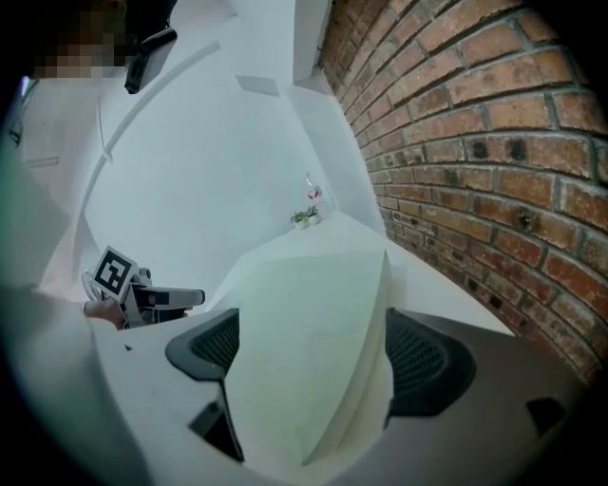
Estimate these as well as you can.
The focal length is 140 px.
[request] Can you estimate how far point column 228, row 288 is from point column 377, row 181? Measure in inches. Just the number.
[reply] 30.1
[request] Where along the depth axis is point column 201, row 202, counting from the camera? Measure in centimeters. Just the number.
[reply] 77.3
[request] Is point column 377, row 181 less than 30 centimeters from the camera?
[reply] no
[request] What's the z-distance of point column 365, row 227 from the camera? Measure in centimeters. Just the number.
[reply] 42.5
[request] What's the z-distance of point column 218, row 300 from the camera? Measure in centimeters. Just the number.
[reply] 41.7
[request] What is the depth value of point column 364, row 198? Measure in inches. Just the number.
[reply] 27.5
